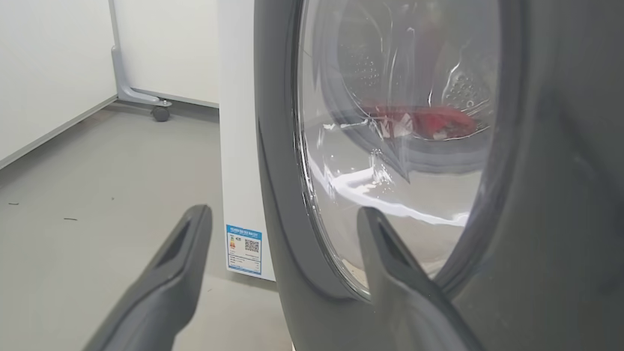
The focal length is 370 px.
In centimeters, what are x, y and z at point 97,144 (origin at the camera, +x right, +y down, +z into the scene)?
(-62.0, -8.6, 101.7)

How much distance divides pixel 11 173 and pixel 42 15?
1.324ft

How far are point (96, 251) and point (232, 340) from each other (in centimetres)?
33.8

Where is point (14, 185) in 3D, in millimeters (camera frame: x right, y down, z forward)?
(-716, 28, 831)

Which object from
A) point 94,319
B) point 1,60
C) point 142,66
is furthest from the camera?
point 142,66

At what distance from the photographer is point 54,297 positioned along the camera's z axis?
597 mm

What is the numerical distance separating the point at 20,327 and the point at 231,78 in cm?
51.0

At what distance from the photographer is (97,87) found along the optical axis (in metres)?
1.057

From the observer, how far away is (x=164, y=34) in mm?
1032

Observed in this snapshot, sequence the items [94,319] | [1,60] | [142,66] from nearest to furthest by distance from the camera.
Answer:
[94,319], [1,60], [142,66]

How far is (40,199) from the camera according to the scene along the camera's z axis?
805 mm

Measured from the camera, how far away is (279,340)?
0.584 m

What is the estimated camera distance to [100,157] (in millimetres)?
967

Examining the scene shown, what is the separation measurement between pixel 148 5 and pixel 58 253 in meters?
0.710

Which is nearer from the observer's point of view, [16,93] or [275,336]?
[275,336]

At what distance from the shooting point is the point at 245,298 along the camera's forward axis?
63.9cm

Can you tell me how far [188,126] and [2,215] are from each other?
0.545 metres

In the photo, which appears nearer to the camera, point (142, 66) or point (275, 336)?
point (275, 336)

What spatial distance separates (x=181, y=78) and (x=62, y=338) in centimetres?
79.1

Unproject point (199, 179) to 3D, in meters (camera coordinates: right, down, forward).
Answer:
(-0.283, 0.014, 0.915)

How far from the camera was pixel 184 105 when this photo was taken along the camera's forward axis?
117.5 centimetres

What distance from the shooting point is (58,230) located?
72.7 centimetres

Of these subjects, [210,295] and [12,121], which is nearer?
[210,295]
